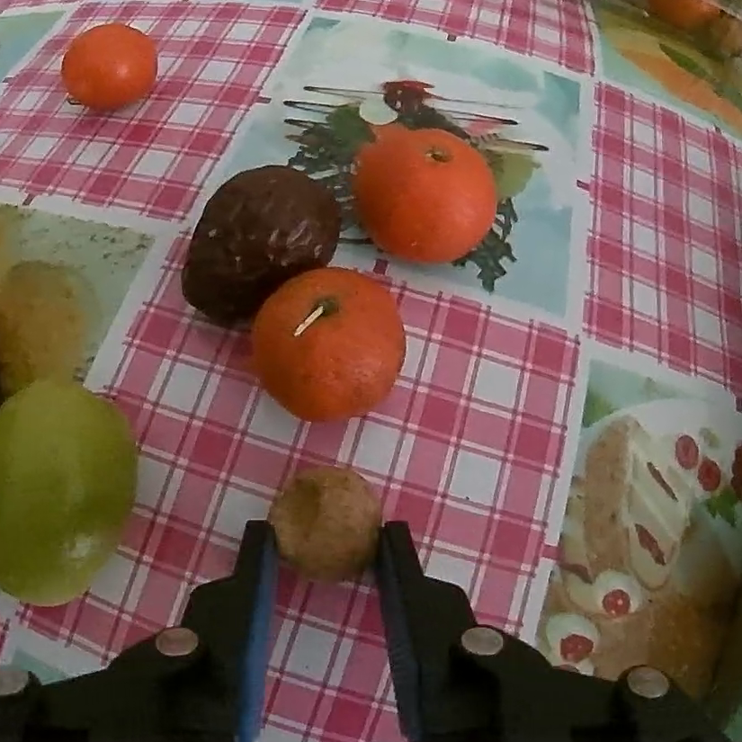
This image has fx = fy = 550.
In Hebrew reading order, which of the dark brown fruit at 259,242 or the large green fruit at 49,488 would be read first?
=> The dark brown fruit
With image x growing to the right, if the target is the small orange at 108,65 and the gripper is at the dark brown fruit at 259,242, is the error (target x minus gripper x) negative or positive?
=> Negative
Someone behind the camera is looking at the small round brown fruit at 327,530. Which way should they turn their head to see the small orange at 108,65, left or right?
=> Left
